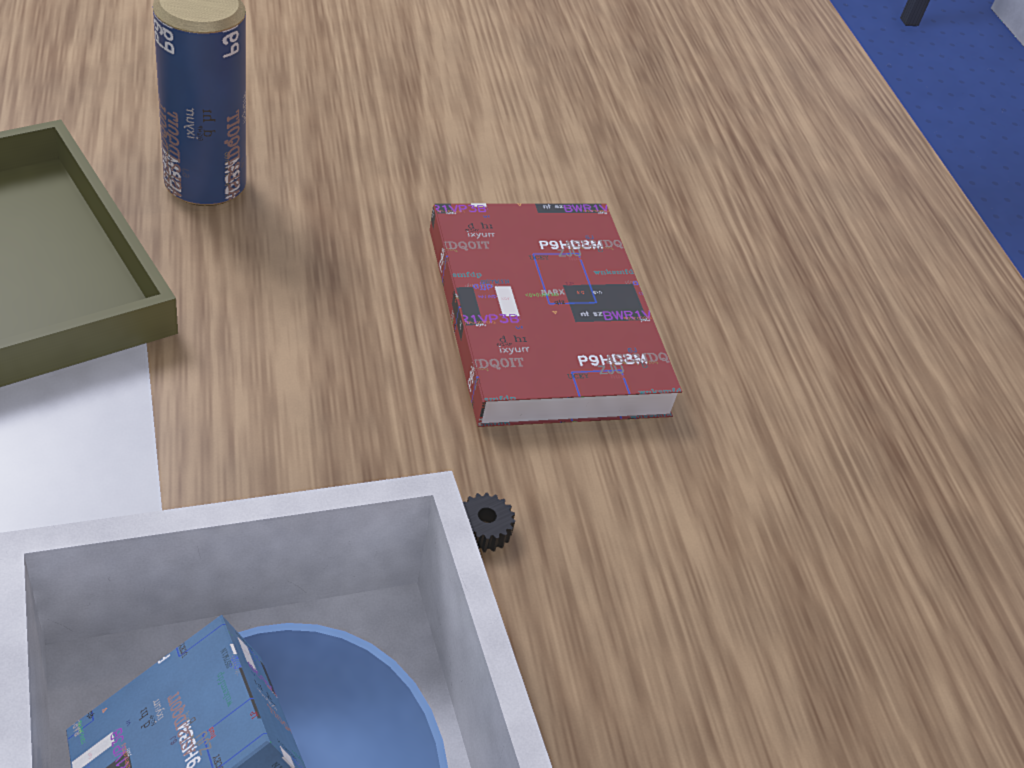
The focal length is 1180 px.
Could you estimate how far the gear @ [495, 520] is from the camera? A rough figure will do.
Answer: 62cm
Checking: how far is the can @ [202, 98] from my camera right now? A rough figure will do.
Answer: 71cm
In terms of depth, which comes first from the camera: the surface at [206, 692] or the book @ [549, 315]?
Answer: the surface at [206, 692]
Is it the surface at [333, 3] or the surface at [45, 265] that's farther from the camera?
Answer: the surface at [333, 3]
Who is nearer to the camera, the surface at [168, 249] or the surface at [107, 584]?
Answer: the surface at [107, 584]
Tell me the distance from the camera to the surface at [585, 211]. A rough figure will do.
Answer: 80cm
